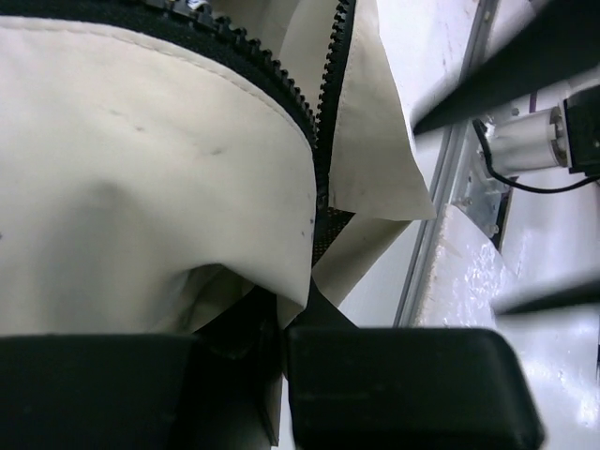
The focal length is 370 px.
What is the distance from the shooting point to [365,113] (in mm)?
168

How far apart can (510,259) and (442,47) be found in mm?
268

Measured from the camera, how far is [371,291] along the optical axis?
309 mm

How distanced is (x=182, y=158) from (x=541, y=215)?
0.586 m

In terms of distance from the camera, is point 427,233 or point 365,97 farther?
point 427,233

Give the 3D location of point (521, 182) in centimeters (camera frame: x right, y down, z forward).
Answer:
(29.8, -5.9, 49.7)

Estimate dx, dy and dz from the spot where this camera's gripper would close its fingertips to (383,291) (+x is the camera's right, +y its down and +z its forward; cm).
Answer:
(7.7, 3.9, 16.9)

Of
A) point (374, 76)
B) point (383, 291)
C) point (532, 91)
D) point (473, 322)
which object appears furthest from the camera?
point (473, 322)

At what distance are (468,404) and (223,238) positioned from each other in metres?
0.062

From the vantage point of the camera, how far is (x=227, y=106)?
3.45 inches

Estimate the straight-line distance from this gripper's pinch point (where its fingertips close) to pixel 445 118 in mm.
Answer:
79

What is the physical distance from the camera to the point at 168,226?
0.083m

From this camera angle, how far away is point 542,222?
53.4 cm

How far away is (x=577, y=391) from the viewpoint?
56.3cm

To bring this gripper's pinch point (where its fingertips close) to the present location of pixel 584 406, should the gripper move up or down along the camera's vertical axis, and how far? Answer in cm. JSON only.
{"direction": "down", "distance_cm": 26.8}

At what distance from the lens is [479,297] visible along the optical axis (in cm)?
40.6

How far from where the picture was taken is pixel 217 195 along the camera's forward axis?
0.282 feet

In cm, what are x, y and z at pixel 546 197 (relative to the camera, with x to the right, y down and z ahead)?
(36.9, -4.4, 55.2)

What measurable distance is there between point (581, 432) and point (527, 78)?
2.246 feet

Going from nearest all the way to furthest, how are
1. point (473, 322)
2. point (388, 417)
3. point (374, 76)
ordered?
point (388, 417) < point (374, 76) < point (473, 322)

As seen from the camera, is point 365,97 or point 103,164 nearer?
point 103,164

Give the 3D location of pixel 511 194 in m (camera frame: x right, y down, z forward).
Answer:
(0.274, -0.041, 0.479)

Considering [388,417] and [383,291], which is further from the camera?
[383,291]

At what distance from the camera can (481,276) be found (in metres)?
0.413

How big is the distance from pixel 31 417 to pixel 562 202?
2.340 ft

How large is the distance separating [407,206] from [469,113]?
0.260ft

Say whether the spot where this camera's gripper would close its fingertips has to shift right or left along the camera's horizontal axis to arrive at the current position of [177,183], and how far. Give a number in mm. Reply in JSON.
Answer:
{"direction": "left", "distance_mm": 22}
